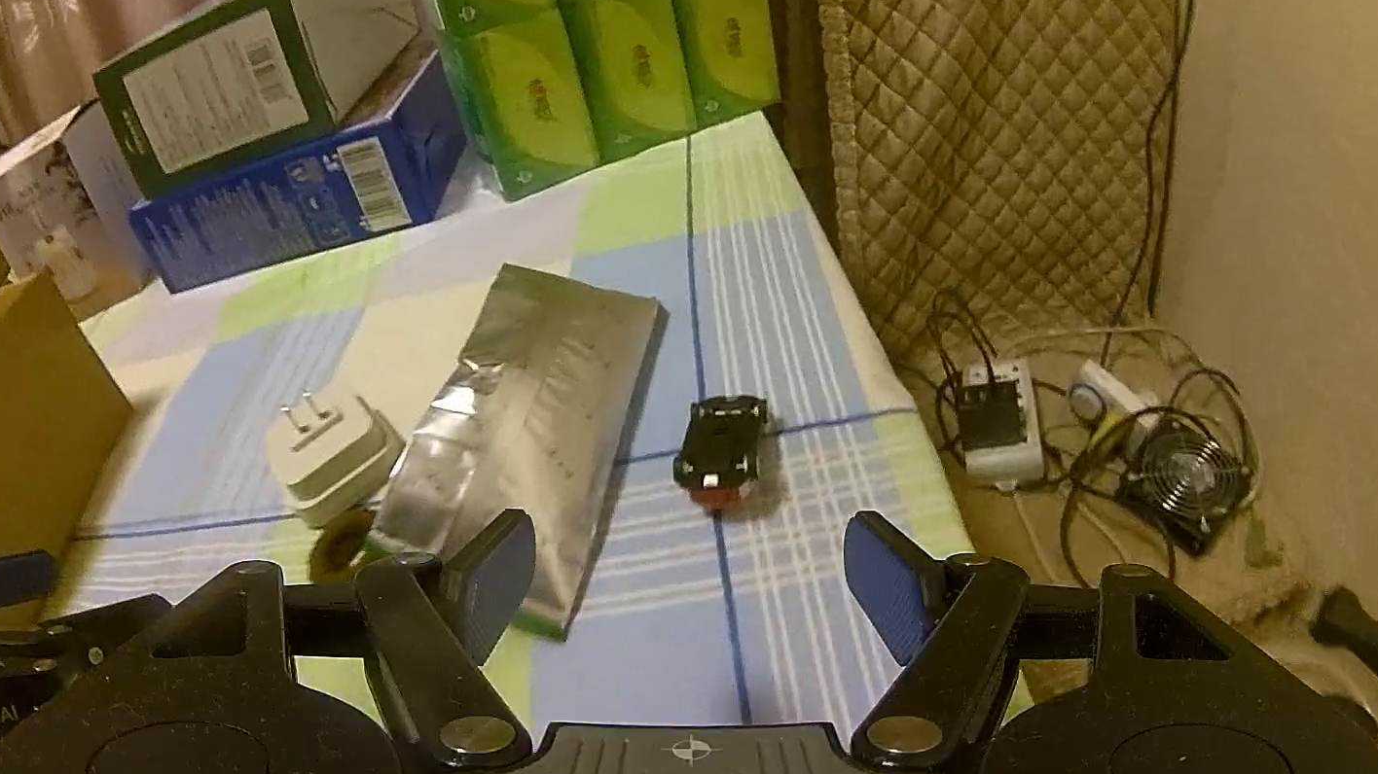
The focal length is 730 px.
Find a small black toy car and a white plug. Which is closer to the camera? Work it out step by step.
Small black toy car: at (716, 466), depth ≈ 27.3 cm
White plug: at (332, 448), depth ≈ 30.8 cm
Comparison: 27.3 < 30.8
Closer to the camera: small black toy car
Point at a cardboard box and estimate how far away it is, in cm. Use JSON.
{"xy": [262, 70], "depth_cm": 42.0}
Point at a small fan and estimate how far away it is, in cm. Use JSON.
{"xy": [1186, 483], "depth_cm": 54.0}
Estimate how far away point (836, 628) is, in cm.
23.5
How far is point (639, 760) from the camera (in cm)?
5.4
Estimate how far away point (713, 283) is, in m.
0.398
